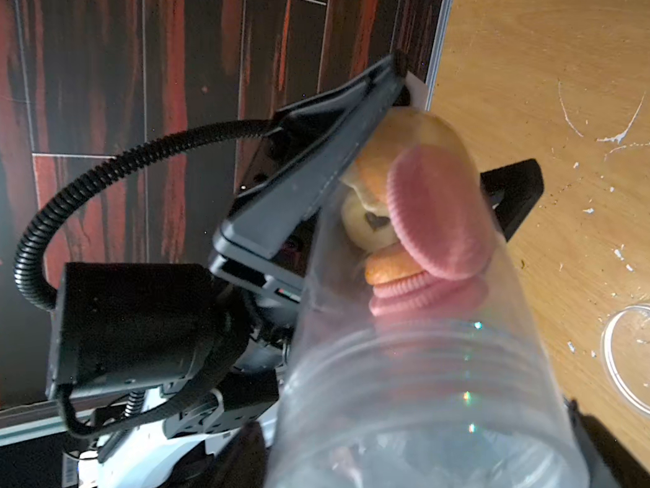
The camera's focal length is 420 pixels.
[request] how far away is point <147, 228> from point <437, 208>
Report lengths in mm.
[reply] About 606 mm, straight-line.
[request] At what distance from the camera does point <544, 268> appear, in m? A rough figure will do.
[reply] Around 0.43 m.
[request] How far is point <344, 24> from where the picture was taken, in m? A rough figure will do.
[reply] Somewhere near 0.60 m.
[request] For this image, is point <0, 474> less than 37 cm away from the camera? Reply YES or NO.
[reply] NO
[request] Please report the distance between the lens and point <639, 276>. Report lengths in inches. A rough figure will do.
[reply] Around 13 in.
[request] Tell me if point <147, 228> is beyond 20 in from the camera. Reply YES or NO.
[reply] YES
